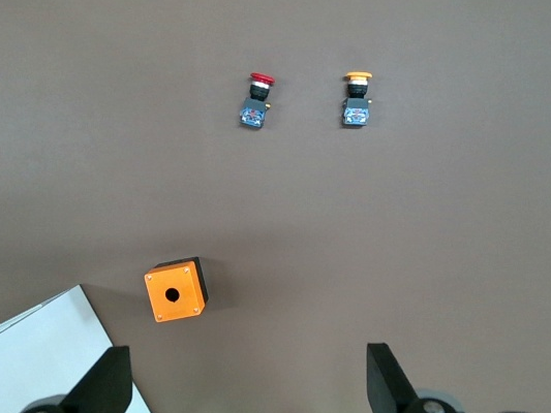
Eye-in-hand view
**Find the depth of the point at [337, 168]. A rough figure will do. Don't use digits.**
Six hundred thirty millimetres.

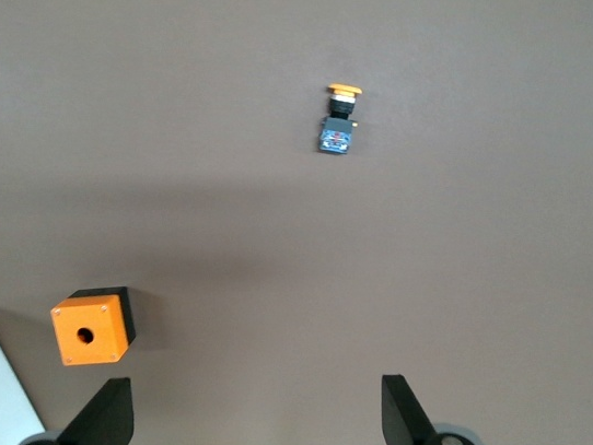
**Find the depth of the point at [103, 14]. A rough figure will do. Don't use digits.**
Four hundred ninety-one millimetres.

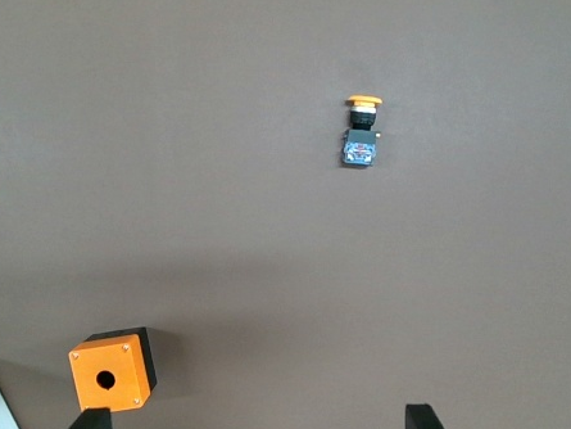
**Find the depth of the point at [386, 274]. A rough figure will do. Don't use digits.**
Six hundred one millimetres.

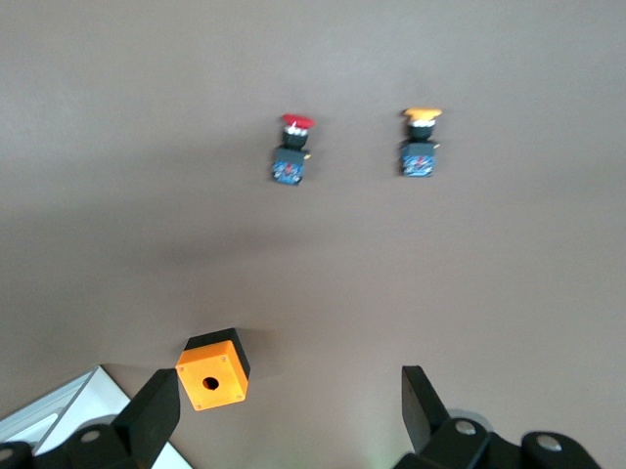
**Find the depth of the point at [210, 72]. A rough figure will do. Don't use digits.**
Four hundred thirty-two millimetres.

